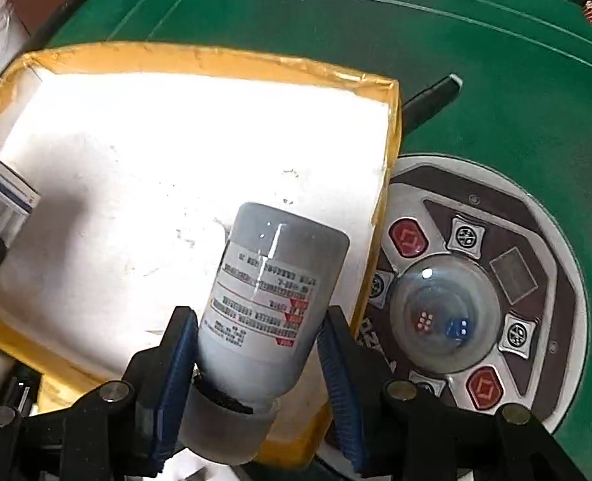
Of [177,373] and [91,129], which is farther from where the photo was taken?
[91,129]

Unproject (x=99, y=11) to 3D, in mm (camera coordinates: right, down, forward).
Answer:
(-200, -237, 312)

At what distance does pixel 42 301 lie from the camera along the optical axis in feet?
0.622

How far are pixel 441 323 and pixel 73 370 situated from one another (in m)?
0.184

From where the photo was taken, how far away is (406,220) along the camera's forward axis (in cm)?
20.9

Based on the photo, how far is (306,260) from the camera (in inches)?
3.83

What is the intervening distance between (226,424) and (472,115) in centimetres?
24.0

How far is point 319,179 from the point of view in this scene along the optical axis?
7.99 inches

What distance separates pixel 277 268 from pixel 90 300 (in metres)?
0.143

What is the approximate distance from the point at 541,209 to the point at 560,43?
20.6 cm

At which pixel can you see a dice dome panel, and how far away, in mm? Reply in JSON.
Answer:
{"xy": [444, 315], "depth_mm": 191}

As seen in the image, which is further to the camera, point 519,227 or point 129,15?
point 129,15

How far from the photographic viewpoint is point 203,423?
0.098m

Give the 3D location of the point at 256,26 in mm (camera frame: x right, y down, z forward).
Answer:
(-29, -175, 282)

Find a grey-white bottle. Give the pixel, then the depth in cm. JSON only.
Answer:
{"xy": [273, 296], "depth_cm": 9.5}

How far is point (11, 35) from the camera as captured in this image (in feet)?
3.894

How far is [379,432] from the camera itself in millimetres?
70

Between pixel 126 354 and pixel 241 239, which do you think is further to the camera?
pixel 126 354

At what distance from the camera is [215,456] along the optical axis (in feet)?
0.325
